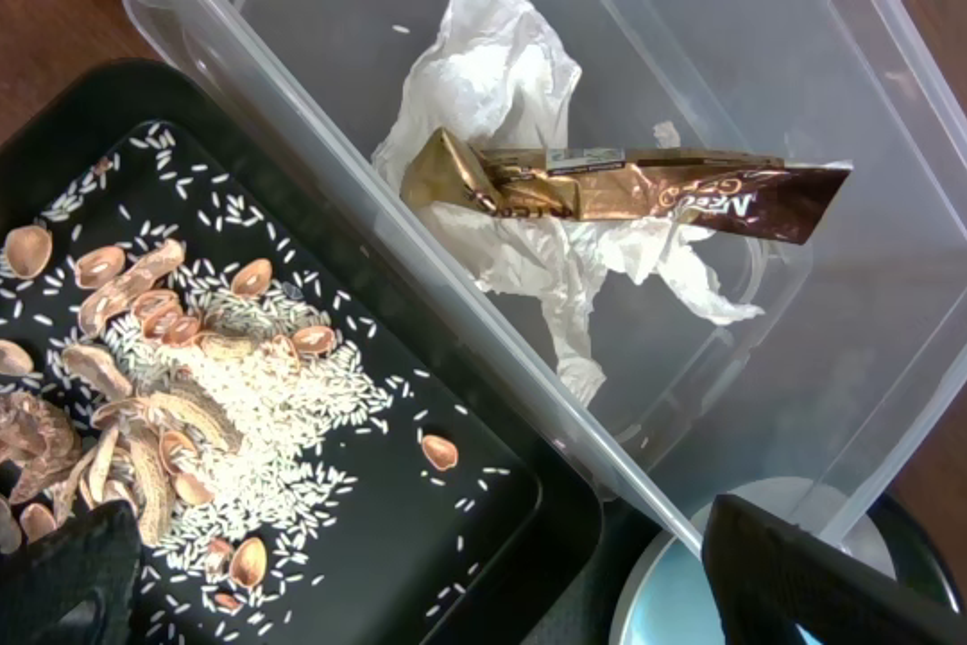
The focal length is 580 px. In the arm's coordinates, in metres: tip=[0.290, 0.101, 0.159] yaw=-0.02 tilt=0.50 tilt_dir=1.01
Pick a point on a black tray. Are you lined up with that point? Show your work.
Black tray: at (387, 558)
Where the gripper would land: (322, 389)
Offset right in the image ≈ 0.031 m
Offset up in the image ≈ -0.080 m
Image right, in the arm's axes = (cos(yaw), sin(yaw)) = (cos(-0.02), sin(-0.02)) = (1.000, -0.020)
Image up, in the arm's axes = (-sin(yaw), cos(yaw)) = (0.020, 1.000)
Move = offset right * image right + offset up * image up = 0.031 * (1.000, -0.020) + (-0.080) * (0.020, 1.000) = (0.029, -0.081) m
Goal = tip + move = (0.290, 0.101) + (0.029, -0.081) = (0.319, 0.020) m
Distance to move = sqrt(0.029^2 + (-0.081)^2) = 0.086 m
Lined up (within 0.02 m)? 0.086 >= 0.02, so no
